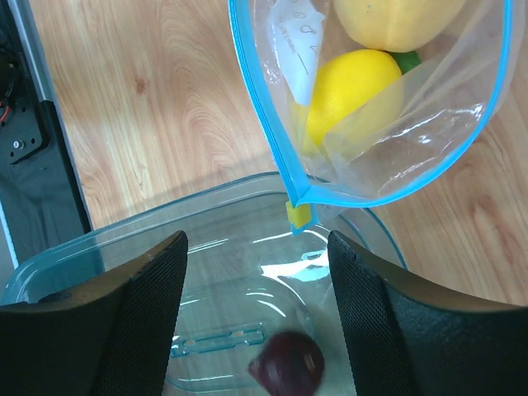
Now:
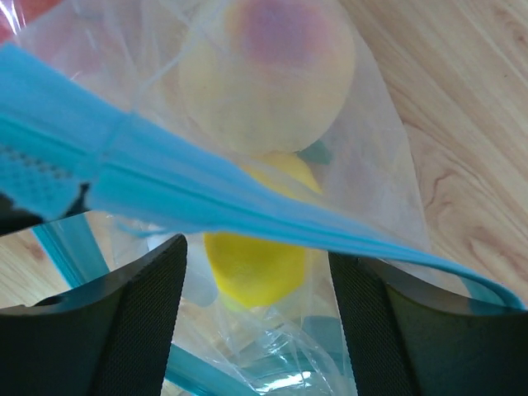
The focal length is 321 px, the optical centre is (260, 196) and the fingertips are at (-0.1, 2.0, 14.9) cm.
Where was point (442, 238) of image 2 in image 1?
[452, 193]
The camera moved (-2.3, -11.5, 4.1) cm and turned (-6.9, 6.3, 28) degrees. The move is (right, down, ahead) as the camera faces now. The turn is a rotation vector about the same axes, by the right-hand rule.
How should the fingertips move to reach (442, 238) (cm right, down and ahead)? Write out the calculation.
Same point in image 1: (452, 193)
Lens distortion: small
Corrected for the turn = (452, 193) rotated by (6.9, -6.3, -28) degrees = (380, 78)
Shift in y = 78 - 238 = -160 px
Pixels from centre = 78 - 196 = -118 px
Depth = (focal length * move down - pixels from centre * move ahead) / shift = (321 * (-11.5) - (-118) * 4.1) / (-160) = (-3691.5 - (-483.8)) / (-160) = -3207.7 / (-160) = 20.0 cm
Right of the camera: about 11.5 cm
Down from the camera: about 2.6 cm
From the fingertips = (right, down, depth) - fingertips = (11.5, 2.6, 20.0) - (-0.1, 2.0, 14.9) = (11.6, 0.6, 5.1) cm
Between the fingers? no
